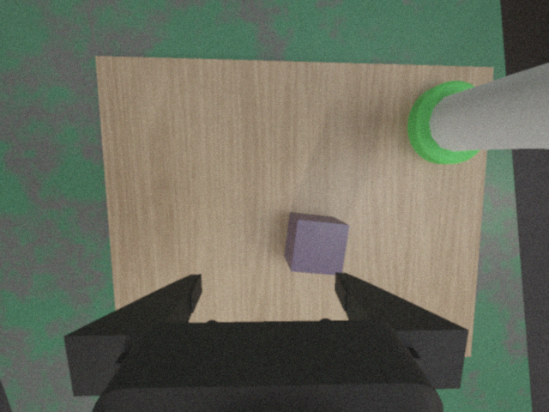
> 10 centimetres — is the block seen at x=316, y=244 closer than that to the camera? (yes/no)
No.
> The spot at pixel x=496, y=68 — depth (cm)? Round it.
35 centimetres.
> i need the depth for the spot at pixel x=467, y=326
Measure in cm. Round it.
38 centimetres.
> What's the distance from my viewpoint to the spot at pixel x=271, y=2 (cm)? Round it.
31 centimetres.
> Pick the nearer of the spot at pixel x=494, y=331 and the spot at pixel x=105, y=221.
The spot at pixel x=105, y=221.
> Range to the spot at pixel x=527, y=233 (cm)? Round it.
126 centimetres.
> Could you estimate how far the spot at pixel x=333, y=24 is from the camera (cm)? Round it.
32 centimetres.
